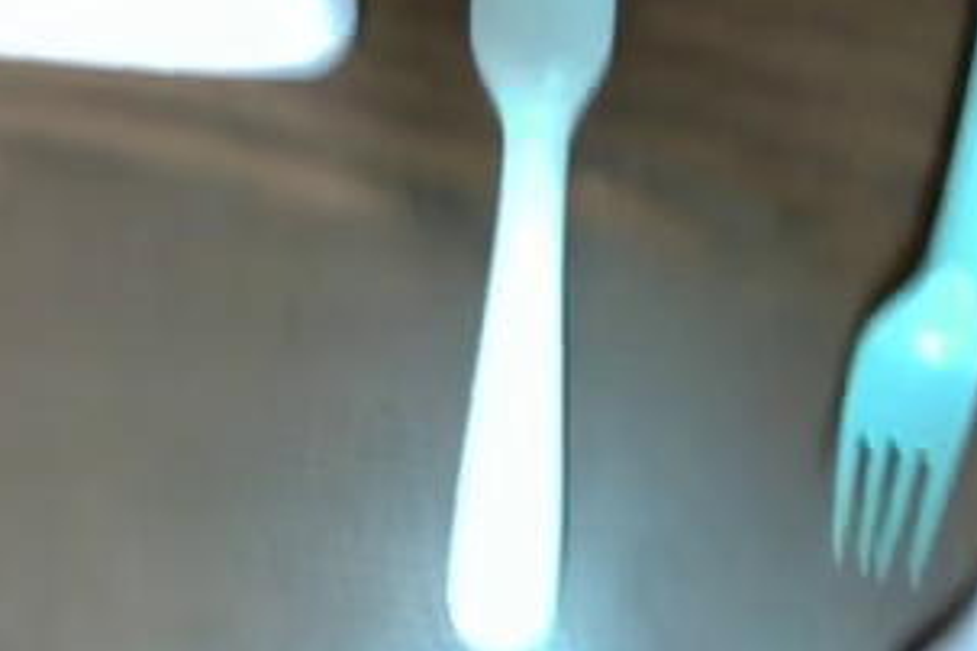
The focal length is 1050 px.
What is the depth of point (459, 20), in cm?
19.8
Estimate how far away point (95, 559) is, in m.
0.213
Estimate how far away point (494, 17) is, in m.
0.191
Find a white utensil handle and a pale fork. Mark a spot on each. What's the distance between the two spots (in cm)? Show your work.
White utensil handle: at (504, 507), depth ≈ 20.9 cm
Pale fork: at (920, 352), depth ≈ 20.4 cm
Difference in the image plane ≈ 8.7 cm
Depth difference = 20.9 - 20.4 = 0.5 cm
Straight-line distance = √(difference in the image plane² + depth difference²) = √(8.7² + 0.5²) = 8.7 cm
